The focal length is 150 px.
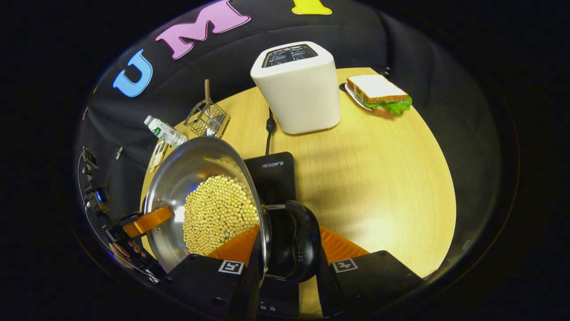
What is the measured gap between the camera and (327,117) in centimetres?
22.9

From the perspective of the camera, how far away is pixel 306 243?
91mm

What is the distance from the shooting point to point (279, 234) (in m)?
0.146

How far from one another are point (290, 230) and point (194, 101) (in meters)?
0.830

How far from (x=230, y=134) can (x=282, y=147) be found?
180 millimetres

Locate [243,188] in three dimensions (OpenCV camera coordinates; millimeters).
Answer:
(-60, 40, 195)

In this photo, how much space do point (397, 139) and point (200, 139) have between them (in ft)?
1.093

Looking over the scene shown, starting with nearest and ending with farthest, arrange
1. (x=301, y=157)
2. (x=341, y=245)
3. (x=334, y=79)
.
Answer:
(x=341, y=245) → (x=334, y=79) → (x=301, y=157)

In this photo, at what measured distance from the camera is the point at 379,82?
0.217 m

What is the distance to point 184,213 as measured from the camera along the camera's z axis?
209mm

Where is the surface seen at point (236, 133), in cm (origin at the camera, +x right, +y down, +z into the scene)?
(-13.5, -9.4, 36.2)

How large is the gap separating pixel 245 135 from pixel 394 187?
0.343 m

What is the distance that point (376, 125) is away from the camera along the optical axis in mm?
232

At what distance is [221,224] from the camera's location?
17.7 centimetres

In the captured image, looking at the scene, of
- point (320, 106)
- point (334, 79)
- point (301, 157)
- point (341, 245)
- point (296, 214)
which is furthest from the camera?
point (301, 157)

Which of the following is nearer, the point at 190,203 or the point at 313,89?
the point at 313,89

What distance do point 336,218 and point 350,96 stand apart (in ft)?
1.000

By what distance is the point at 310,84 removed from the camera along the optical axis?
16.6 centimetres

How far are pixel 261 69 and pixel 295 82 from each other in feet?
0.181

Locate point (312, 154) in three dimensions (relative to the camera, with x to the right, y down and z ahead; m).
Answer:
(0.048, -0.020, 0.251)

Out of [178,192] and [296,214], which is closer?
[296,214]

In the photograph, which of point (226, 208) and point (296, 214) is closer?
point (296, 214)

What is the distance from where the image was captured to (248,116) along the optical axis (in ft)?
1.242
